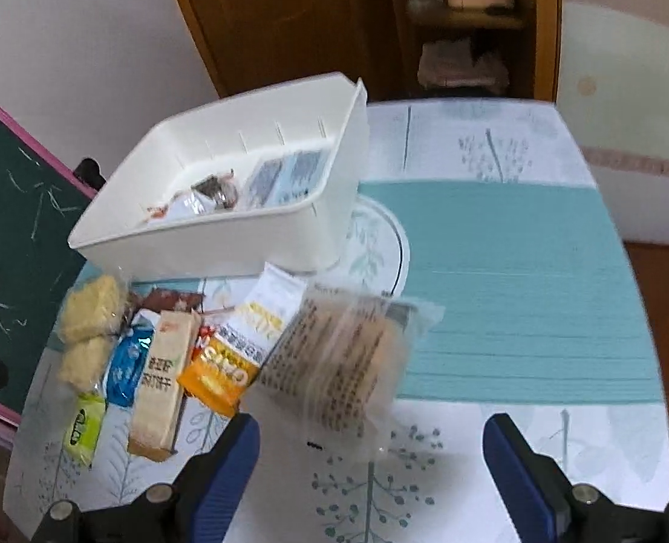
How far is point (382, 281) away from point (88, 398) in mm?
298

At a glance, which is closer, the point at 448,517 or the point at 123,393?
the point at 448,517

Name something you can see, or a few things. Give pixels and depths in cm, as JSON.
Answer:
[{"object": "tan biscuit box", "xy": [160, 381], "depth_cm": 26.2}, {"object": "white bin", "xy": [224, 248], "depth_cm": 30.2}, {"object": "small green packet", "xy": [83, 430], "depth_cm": 26.4}]

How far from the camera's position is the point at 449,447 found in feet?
0.658

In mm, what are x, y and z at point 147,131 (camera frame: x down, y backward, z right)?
(-531, -1176, -693)

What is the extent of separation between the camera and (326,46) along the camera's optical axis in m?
1.330

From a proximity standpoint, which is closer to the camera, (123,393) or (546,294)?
(546,294)

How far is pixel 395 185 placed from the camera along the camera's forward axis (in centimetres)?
36.9

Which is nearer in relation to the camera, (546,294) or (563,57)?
(546,294)

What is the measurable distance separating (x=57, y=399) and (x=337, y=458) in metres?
0.340

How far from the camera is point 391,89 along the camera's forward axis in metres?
1.439

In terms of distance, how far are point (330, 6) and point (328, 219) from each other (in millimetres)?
1354

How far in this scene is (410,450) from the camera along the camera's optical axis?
8.13 inches

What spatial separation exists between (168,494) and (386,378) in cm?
16.3

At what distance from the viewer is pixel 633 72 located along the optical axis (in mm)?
576

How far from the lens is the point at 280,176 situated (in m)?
0.380

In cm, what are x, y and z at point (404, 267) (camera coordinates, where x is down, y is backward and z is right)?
(-0.4, -29.9, 5.7)

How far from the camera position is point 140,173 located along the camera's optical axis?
0.447 m
